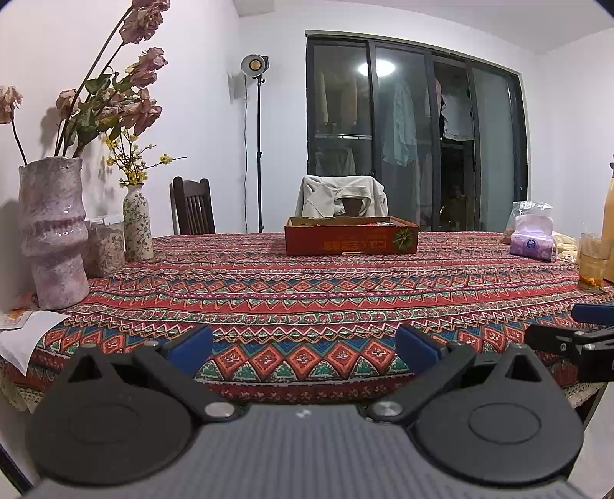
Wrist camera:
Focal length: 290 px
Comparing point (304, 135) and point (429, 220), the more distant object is point (429, 220).
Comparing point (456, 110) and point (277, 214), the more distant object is point (456, 110).
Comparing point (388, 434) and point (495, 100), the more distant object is point (495, 100).
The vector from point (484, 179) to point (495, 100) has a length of 0.91 m.
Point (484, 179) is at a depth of 2.34 m.
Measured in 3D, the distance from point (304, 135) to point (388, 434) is 2.31 m.
